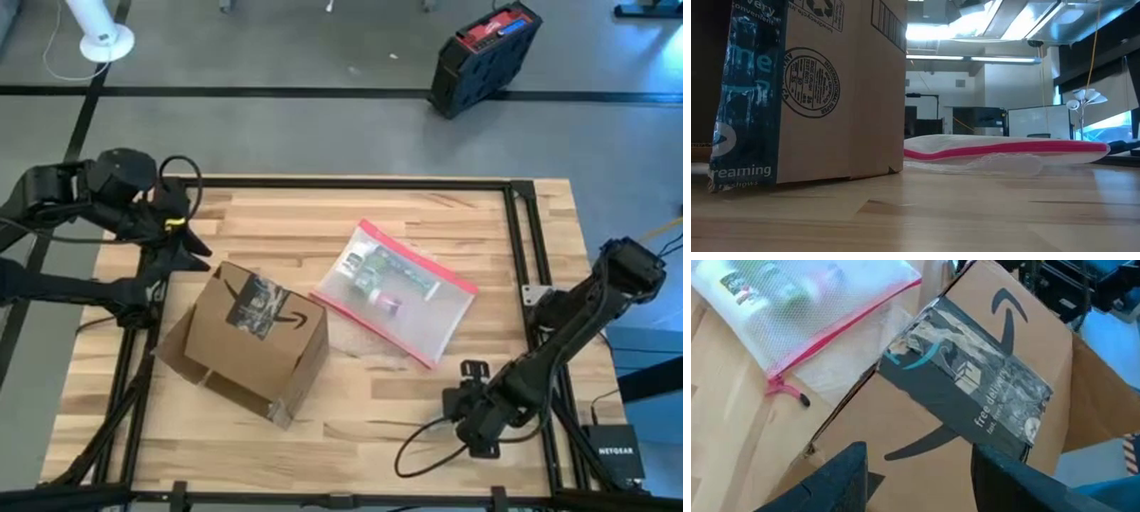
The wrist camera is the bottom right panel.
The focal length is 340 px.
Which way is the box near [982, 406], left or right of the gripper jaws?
right

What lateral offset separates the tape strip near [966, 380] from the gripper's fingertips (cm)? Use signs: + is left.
-4.2

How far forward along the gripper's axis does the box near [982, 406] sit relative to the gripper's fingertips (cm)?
9.4

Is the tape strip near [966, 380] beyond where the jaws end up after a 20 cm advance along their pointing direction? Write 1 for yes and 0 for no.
0

